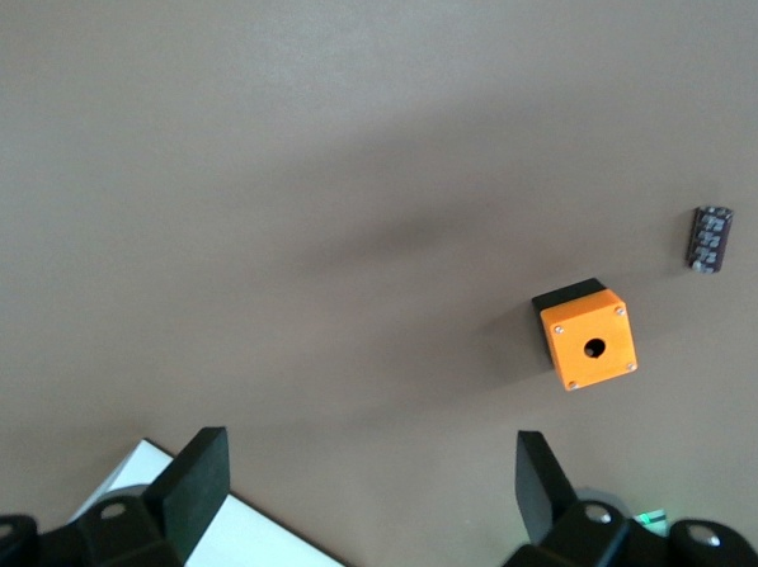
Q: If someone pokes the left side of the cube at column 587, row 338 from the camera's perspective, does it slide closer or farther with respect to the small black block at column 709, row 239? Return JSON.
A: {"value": "closer"}
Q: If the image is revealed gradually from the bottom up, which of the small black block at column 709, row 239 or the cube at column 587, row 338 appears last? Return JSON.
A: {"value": "the small black block"}
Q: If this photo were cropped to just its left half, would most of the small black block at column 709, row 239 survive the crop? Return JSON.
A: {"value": "no"}
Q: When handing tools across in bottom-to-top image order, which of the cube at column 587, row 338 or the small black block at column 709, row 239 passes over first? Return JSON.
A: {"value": "the cube"}
